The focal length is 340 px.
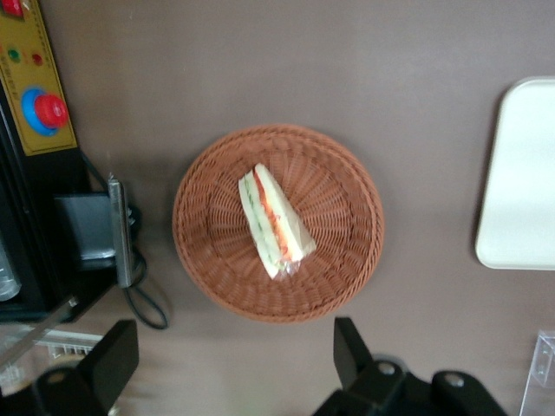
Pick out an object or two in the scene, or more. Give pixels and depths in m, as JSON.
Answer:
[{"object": "sandwich", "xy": [275, 220], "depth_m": 0.419}]

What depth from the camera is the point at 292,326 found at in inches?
22.73

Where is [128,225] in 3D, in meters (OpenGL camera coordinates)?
(-0.211, -0.019, -0.468)

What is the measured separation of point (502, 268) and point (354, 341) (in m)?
0.50

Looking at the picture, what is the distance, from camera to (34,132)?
41.2 centimetres

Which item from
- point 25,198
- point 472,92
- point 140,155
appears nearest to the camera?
point 25,198

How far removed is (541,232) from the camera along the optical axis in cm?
49.0

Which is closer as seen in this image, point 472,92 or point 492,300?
point 472,92

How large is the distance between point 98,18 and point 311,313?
0.51 metres

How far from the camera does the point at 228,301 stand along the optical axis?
0.51 m

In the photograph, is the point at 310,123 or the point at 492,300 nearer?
the point at 310,123

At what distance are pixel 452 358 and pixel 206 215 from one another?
0.48 meters

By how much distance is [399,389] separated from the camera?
0.316 ft

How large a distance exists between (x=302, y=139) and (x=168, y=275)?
1.067 feet

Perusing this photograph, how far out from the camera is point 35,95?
0.41 m

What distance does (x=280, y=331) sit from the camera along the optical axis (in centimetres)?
58.3

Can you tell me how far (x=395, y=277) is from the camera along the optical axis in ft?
1.75

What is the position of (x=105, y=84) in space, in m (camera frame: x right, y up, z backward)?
(-0.248, 0.182, -0.474)
